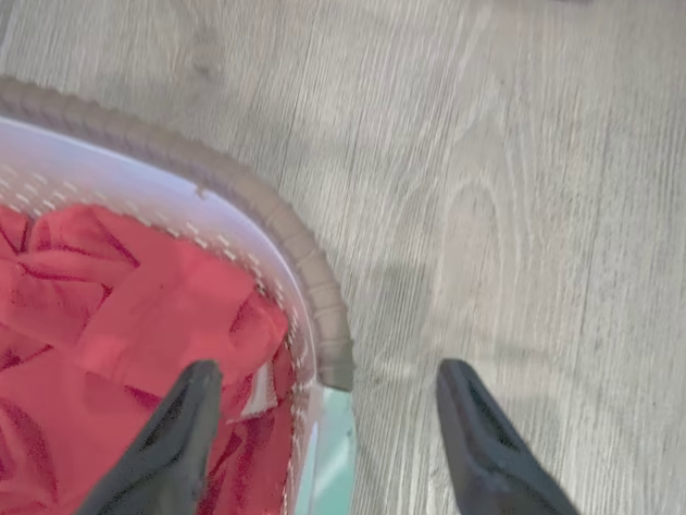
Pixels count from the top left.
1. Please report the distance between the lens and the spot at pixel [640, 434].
approx. 295 mm
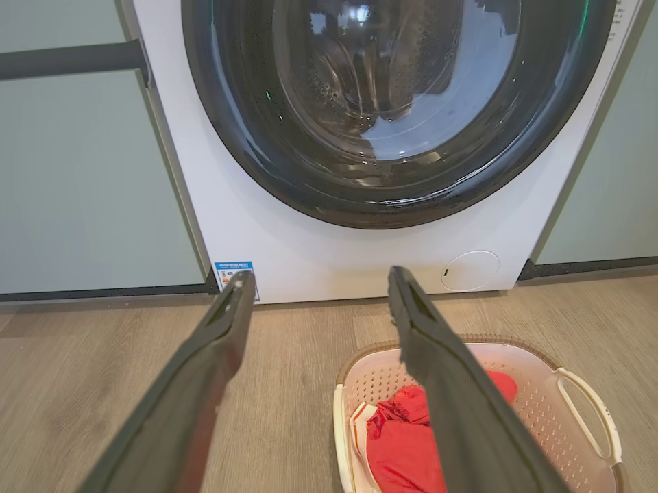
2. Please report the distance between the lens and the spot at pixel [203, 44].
approx. 356 mm
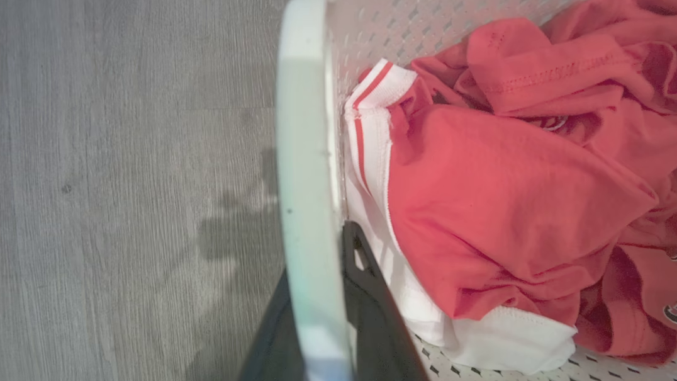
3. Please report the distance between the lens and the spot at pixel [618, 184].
approx. 145 mm
